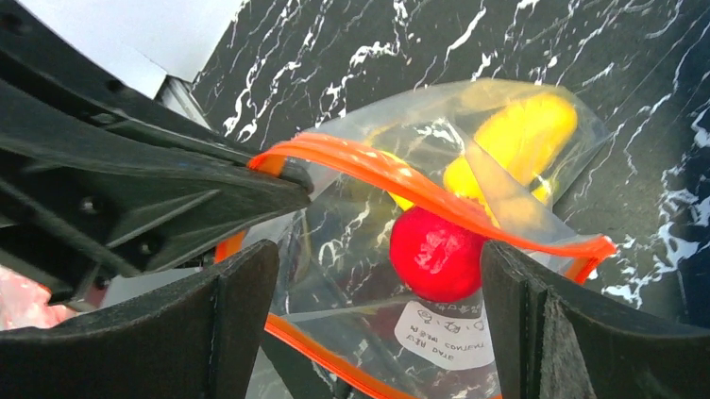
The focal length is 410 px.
Does the direction the gripper faces take it within 51 mm of the red apple at 436,253? No.
Robot self-check: advance 24 mm in gripper direction; still short of the red apple at 436,253? Yes.
